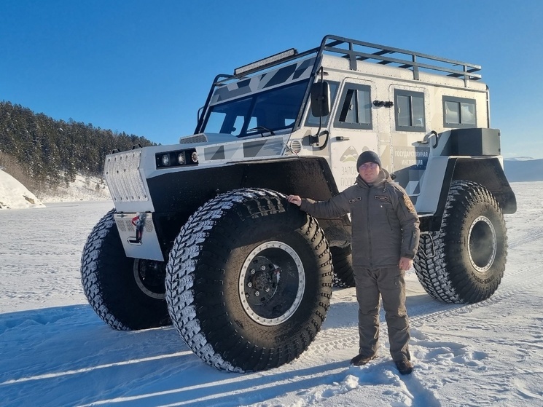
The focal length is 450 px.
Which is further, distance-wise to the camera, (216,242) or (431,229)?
(431,229)

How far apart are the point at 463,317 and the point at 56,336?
4163mm

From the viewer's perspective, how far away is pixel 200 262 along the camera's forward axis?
10.5 feet

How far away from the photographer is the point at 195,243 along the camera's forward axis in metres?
3.26

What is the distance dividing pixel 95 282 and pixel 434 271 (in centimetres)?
363

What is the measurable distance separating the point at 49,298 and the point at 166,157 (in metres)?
3.70

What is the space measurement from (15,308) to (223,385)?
376 centimetres

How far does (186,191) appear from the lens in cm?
400

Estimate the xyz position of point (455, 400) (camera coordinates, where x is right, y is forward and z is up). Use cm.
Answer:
(113, 274, -121)

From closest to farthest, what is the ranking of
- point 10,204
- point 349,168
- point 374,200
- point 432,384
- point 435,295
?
point 432,384 < point 374,200 < point 349,168 < point 435,295 < point 10,204

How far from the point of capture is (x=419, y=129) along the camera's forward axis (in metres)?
5.33

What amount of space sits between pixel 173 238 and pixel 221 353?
121 centimetres

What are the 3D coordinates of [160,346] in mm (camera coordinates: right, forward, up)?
(-1019, 4134, -1314)

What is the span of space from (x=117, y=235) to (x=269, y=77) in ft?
7.54

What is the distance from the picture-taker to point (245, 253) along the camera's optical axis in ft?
11.3

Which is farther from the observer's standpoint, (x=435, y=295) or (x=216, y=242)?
(x=435, y=295)

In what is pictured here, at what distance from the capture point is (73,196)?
195 ft

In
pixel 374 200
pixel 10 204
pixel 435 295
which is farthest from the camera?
pixel 10 204

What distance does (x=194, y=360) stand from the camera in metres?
3.69

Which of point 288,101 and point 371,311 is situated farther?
point 288,101

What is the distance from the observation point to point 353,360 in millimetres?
3410

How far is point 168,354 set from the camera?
3.89 metres

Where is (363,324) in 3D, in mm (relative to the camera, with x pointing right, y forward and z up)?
(728, 3562, -959)
